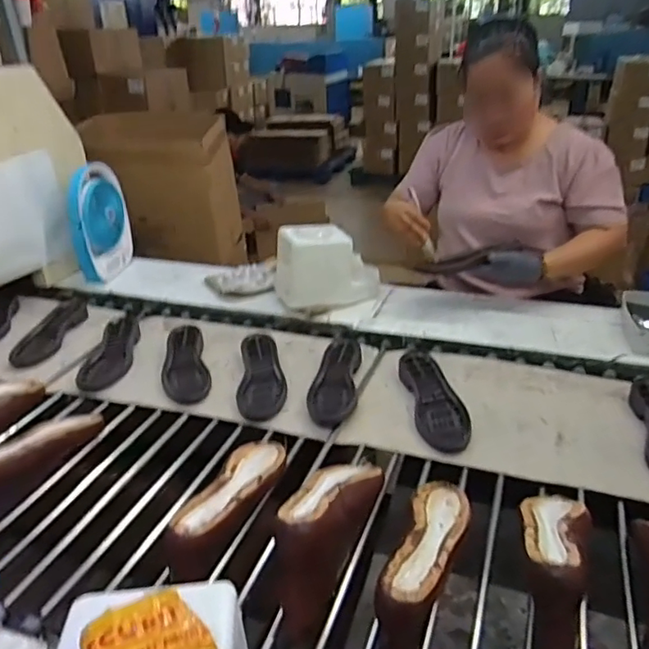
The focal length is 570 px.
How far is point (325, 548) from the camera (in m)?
0.729
